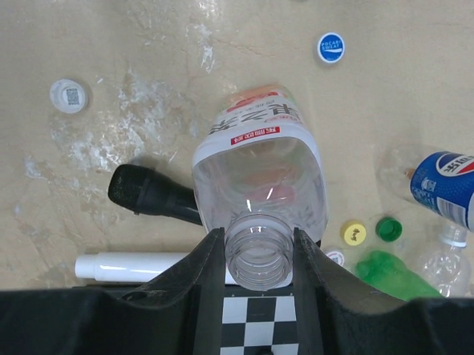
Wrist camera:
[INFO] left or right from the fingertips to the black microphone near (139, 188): left
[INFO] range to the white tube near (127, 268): 335 mm
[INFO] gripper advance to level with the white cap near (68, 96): 188 mm
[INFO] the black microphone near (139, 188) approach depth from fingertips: 113 mm
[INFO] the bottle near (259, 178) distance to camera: 162 mm
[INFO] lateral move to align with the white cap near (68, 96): left: 188 mm
